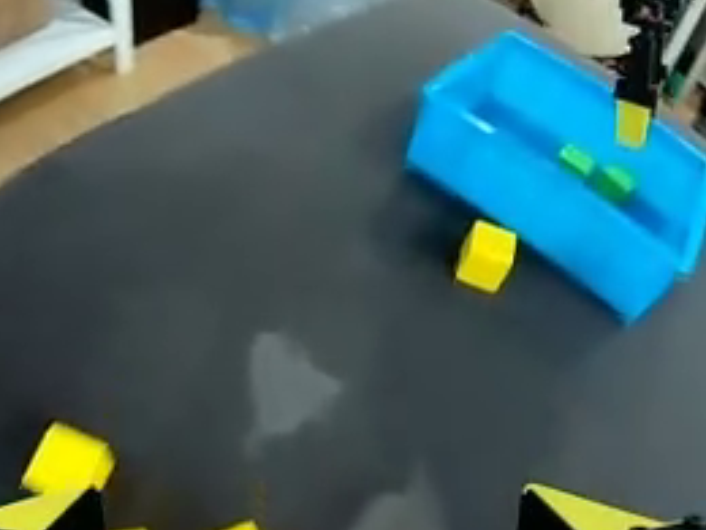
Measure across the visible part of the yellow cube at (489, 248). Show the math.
Actual span ≈ 4.4 cm
Edges: (474, 287), (498, 226)
Span in the image = √((498 - 474)² + (287 - 226)²) = 66 px
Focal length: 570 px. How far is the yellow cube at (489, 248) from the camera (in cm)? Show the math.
Distance = focal length × actual span / span in the image = 570 × 4.4 / 66 = 38.0 cm
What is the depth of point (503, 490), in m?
0.295
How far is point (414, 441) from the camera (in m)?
0.306
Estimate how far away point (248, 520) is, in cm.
26.8
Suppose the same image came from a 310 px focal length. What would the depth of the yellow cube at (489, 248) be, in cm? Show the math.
Distance = focal length × actual span / span in the image = 310 × 4.4 / 66 = 20.7 cm
